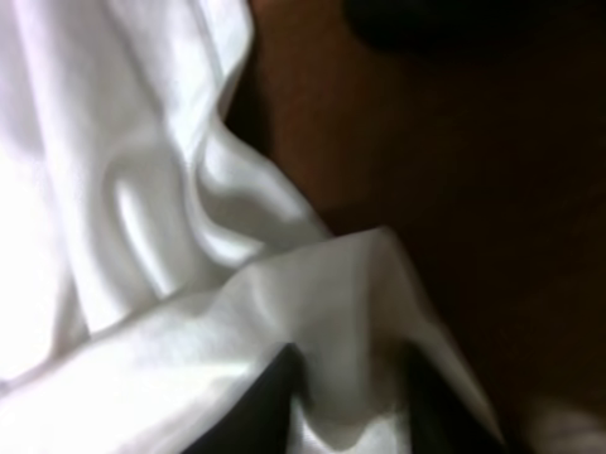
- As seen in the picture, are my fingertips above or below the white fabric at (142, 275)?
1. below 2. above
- 1
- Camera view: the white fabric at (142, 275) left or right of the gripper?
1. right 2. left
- 2
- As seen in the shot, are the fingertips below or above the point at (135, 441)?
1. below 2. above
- 2
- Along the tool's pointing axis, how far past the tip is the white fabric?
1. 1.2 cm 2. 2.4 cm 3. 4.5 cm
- 2
